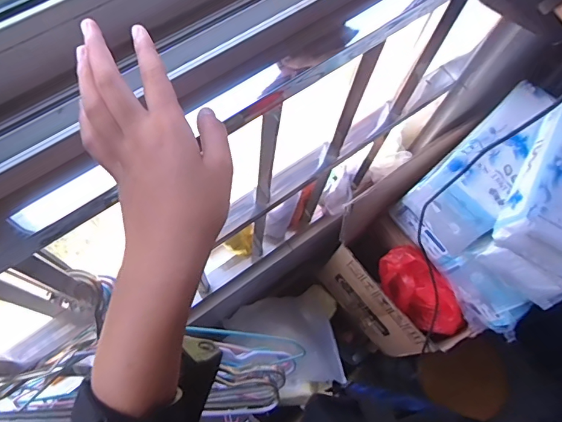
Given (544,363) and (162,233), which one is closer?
(162,233)

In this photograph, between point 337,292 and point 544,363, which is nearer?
point 337,292

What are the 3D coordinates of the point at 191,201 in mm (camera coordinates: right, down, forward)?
(-50, -5, 238)

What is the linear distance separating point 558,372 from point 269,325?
0.874 m

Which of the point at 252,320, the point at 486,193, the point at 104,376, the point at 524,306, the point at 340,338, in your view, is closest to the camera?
the point at 104,376

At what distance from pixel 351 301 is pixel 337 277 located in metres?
0.069

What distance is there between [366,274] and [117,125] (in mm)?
718

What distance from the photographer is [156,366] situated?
0.753ft

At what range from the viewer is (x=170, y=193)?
0.239m

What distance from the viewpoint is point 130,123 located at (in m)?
0.255

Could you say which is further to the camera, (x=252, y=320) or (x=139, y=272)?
(x=252, y=320)

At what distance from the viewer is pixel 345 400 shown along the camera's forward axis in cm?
52.9

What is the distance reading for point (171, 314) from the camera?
23.3 cm

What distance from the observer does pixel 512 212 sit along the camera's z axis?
644 mm

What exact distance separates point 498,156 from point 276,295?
691 millimetres

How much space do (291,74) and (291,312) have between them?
717 mm

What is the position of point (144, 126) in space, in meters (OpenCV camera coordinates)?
(-0.081, -0.050, 0.252)

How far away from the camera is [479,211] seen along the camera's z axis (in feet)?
2.253

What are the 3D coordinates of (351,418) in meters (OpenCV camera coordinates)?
(0.080, 0.238, 0.505)

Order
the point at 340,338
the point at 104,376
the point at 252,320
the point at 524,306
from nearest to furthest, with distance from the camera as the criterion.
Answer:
1. the point at 104,376
2. the point at 524,306
3. the point at 252,320
4. the point at 340,338

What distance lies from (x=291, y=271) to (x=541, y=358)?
77.3 cm

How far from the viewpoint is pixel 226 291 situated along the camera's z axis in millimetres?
905

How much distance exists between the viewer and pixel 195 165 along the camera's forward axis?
9.63 inches
